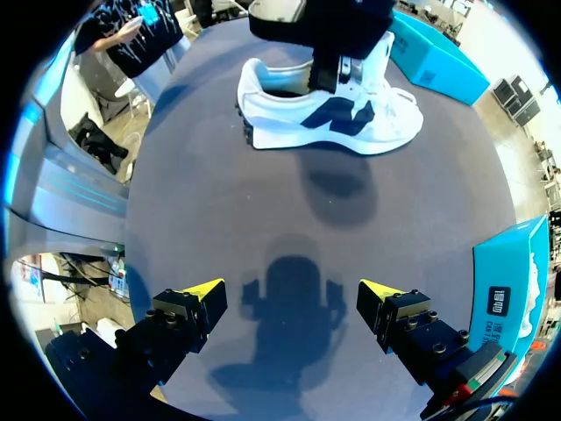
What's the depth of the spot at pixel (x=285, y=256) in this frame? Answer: It's roughly 22.8 cm from the lens.
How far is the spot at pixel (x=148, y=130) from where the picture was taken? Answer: Roughly 28.2 cm.
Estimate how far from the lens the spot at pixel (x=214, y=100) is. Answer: Around 28.8 cm.
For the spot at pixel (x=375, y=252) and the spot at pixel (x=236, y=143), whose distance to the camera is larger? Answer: It's the spot at pixel (x=236, y=143).
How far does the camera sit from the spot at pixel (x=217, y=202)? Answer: Approximately 24.4 cm.
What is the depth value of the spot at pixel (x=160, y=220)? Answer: Roughly 23.9 cm.
